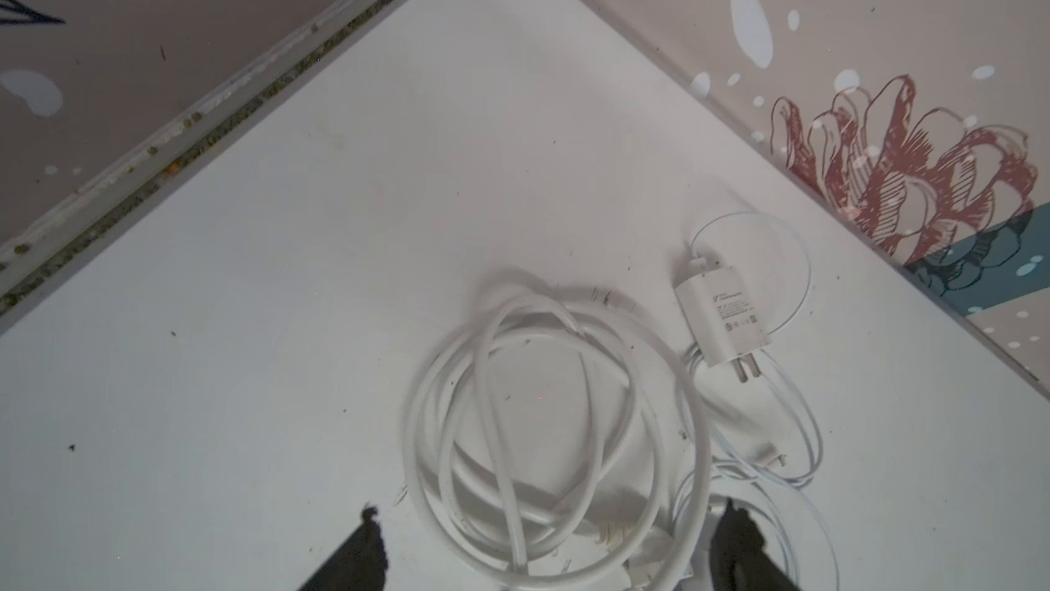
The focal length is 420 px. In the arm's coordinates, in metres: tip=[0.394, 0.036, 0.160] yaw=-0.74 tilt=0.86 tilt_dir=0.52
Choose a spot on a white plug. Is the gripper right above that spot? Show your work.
White plug: at (721, 316)
Where the gripper would land: (449, 493)
Error right in the image: about 0.169 m
Error up in the image: about 0.101 m
Image right, in the arm's axes = (cos(yaw), sin(yaw)) = (cos(-0.74), sin(-0.74)) = (0.738, -0.674)
Image up, in the arm's axes = (-sin(yaw), cos(yaw)) = (0.674, 0.738)
Move = error right * image right + error up * image up = 0.169 * (0.738, -0.674) + 0.101 * (0.674, 0.738) = (0.193, -0.039) m
Target = tip + move = (0.394, 0.036) + (0.193, -0.039) = (0.587, -0.003) m
Length of the move = sqrt(0.193^2 + (-0.039)^2) = 0.197 m
Lined up (within 0.02 m)? 0.197 >= 0.02, so no
